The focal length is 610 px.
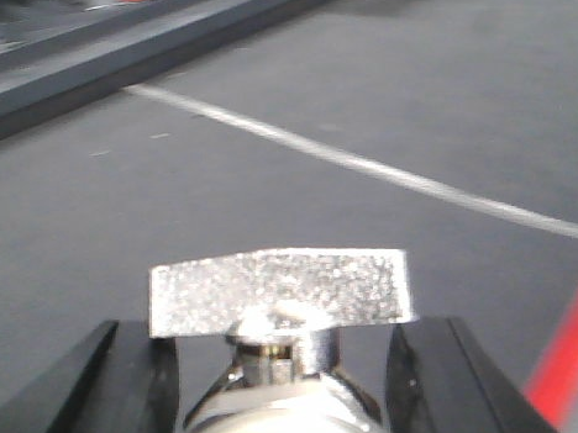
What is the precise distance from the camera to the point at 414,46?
123.5 centimetres

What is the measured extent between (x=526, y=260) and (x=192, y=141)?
525 millimetres

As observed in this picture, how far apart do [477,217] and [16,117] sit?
0.736 m

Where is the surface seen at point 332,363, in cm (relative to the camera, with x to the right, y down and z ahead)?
(0.8, 2.6, 10.9)

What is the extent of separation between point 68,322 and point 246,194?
0.291 metres

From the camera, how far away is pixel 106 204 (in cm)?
82.2

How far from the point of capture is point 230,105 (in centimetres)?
105.7

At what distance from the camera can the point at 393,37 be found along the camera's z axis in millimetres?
1283

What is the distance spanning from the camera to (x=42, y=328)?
2.066 feet

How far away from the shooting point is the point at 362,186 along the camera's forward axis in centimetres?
82.3

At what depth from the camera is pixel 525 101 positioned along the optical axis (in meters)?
1.004

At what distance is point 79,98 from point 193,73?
23.0 cm

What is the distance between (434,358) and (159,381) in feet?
0.160

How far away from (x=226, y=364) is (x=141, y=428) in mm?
487

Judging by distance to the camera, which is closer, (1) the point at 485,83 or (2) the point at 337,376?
(2) the point at 337,376

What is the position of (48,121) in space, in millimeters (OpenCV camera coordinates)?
(-416, -165, 1038)

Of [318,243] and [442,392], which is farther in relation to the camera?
[318,243]

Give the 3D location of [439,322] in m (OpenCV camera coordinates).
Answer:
(0.031, 0.022, 0.127)

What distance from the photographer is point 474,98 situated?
102.3 centimetres

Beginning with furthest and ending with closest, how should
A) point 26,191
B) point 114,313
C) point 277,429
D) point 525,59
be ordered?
point 525,59
point 26,191
point 114,313
point 277,429

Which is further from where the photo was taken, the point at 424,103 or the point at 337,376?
the point at 424,103

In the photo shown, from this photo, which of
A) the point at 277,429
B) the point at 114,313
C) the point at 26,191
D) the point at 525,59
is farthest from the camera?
the point at 525,59

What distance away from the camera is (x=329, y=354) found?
0.355 ft
